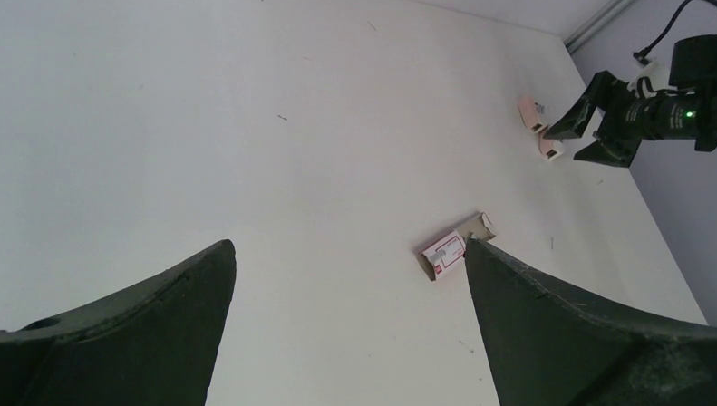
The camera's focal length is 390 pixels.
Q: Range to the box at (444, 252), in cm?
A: 48.4
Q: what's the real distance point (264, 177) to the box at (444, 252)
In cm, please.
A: 23.5
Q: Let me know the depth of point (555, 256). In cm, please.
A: 58.7
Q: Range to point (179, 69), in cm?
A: 45.6
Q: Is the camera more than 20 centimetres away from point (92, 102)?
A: Yep
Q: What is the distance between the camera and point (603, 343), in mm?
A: 68
